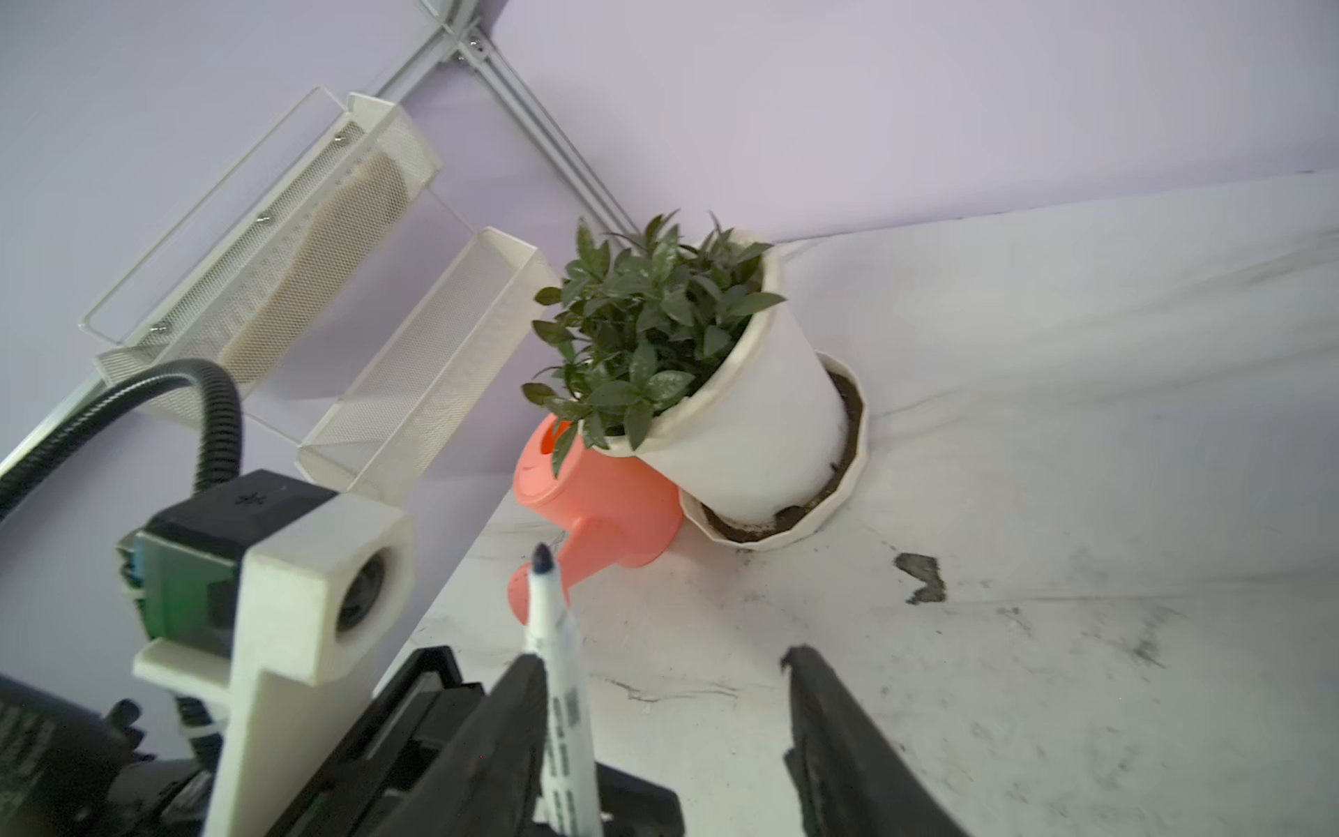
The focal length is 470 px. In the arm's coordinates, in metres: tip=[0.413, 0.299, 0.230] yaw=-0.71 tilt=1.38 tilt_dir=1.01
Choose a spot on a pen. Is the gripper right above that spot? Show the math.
Pen: pixel (560, 697)
Where the gripper would land: below the image
Offset right in the image ≈ -0.028 m
Offset up in the image ≈ 0.002 m
Image right, in the arm's axes = (cos(yaw), sin(yaw)) = (cos(-0.71), sin(-0.71)) = (0.758, -0.652)
Image up, in the arm's axes = (-sin(yaw), cos(yaw)) = (0.652, 0.758)
Move = offset right × image right + offset up × image up = -0.028 × (0.758, -0.652) + 0.002 × (0.652, 0.758) = (-0.020, 0.020) m
Target = tip + move = (0.413, 0.299) + (-0.020, 0.020) = (0.393, 0.319) m
Distance to move = √((-0.020)² + 0.020²) = 0.028 m
Lined up (within 0.02 m)? 0.028 ≥ 0.02, so no
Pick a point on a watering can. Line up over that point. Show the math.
Watering can: pixel (601, 499)
Where the gripper would land: below the image
Offset right in the image ≈ -0.146 m
Offset up in the image ≈ 0.191 m
Image right, in the arm's axes = (cos(yaw), sin(yaw)) = (cos(-0.71), sin(-0.71)) = (0.758, -0.652)
Image up, in the arm's axes = (-sin(yaw), cos(yaw)) = (0.652, 0.758)
Move = offset right × image right + offset up × image up = -0.146 × (0.758, -0.652) + 0.191 × (0.652, 0.758) = (0.014, 0.240) m
Target = tip + move = (0.413, 0.299) + (0.014, 0.240) = (0.427, 0.539) m
Distance to move = √(0.014² + 0.240²) = 0.240 m
Lined up to begin with (within 0.02 m)? 0.240 ≥ 0.02, so no
